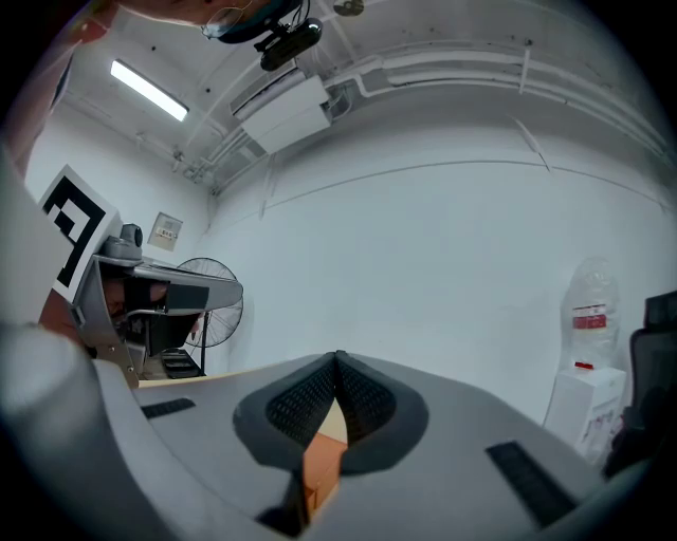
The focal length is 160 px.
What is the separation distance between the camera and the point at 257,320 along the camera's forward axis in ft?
3.893

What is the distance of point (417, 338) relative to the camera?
692 mm

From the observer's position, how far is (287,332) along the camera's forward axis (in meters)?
1.030

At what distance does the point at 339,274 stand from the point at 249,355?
3.354 ft

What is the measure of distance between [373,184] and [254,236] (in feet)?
4.032

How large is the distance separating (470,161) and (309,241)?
127.0 cm

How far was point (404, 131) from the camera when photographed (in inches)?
41.04

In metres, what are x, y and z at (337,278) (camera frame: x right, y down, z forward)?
(0.001, 0.030, 0.963)

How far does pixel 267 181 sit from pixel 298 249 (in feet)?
3.708

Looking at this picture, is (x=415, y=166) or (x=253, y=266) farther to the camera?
(x=253, y=266)

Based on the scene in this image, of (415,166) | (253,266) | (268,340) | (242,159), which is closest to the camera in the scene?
(415,166)

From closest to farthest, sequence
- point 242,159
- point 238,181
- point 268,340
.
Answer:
1. point 268,340
2. point 242,159
3. point 238,181

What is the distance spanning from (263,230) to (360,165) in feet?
3.456

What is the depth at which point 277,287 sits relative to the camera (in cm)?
116.9

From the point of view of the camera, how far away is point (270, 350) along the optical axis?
105.7 cm

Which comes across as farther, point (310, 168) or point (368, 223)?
point (310, 168)

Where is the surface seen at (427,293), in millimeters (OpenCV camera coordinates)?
(443, 97, 724)

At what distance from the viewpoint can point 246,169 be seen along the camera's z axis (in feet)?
6.367

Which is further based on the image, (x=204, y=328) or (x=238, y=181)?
(x=238, y=181)

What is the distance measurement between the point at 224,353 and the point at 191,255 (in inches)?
73.53

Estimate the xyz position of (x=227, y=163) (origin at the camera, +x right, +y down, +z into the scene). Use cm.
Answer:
(-163.9, -165.0, 182.7)

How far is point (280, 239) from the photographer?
1296 mm

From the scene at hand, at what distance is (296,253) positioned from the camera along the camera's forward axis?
1.168m
